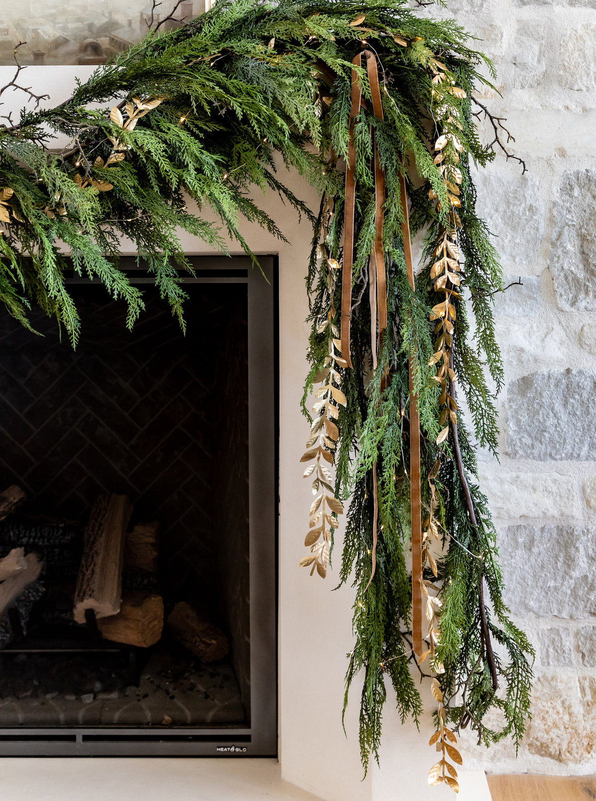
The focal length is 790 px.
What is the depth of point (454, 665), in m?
1.47
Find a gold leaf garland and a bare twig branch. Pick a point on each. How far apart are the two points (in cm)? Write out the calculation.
Gold leaf garland: pixel (447, 379), depth ≈ 140.0 cm
Bare twig branch: pixel (474, 521), depth ≈ 143.5 cm
Offset across the image ≈ 26.4 cm
Depth offset = 143.5 - 140.0 = 3.5 cm
Straight-line distance = sqrt(offset across the image^2 + depth offset^2) = sqrt(26.4^2 + 3.5^2) = 26.6 cm
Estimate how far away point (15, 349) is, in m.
1.76
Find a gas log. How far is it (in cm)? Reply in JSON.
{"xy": [102, 558], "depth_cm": 180.2}
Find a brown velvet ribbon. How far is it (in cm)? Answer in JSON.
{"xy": [379, 319], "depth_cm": 135.8}
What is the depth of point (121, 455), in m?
1.81
